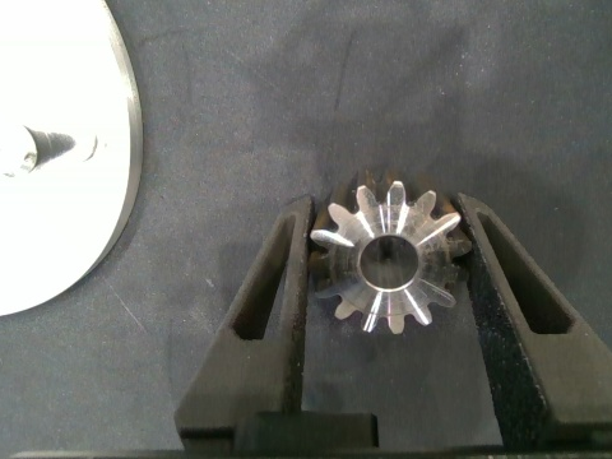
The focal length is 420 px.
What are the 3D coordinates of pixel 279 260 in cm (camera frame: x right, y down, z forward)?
(-0.6, 0.8, 10.2)

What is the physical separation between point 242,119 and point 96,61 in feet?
0.14

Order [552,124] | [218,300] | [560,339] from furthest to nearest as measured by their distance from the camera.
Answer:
[218,300]
[552,124]
[560,339]

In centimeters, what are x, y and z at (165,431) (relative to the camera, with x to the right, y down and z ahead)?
(-5.5, 7.9, 16.7)

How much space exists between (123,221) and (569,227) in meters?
0.14

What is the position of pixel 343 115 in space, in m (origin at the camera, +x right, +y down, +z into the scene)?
(0.011, -0.033, 0.118)

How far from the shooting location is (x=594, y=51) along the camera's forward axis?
103 millimetres

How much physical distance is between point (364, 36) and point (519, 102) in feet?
0.15

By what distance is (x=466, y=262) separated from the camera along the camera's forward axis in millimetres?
108

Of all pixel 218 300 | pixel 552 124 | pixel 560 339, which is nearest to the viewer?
pixel 560 339

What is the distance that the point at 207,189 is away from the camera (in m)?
0.13

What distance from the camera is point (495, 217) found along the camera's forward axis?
10.3 cm

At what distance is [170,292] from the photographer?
146 mm

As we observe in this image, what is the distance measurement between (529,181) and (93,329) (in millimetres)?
155

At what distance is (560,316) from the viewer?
0.251 feet

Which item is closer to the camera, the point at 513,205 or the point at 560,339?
the point at 560,339

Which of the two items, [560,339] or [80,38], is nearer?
[560,339]

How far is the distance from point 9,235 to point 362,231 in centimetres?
11.3

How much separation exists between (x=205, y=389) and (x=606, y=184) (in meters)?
0.12

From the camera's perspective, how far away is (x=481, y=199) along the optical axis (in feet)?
0.39

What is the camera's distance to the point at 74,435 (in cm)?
17.4

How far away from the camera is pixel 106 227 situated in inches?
5.27
